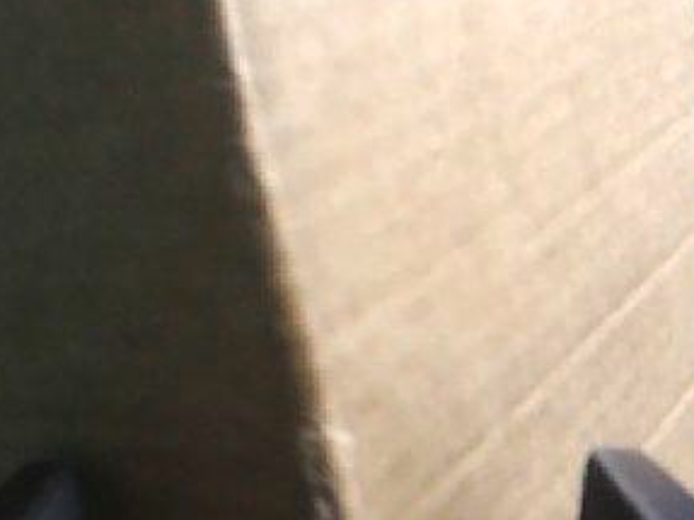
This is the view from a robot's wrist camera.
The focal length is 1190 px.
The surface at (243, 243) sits 0.100 m from the camera.
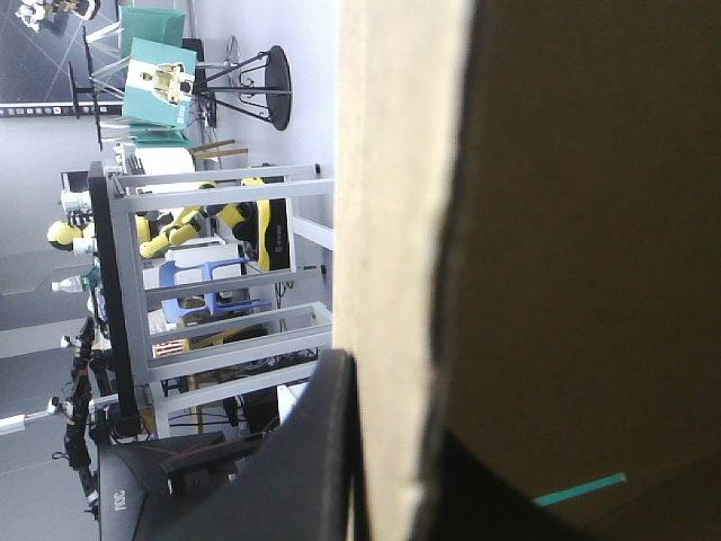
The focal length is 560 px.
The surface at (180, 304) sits 4.377 m from the camera.
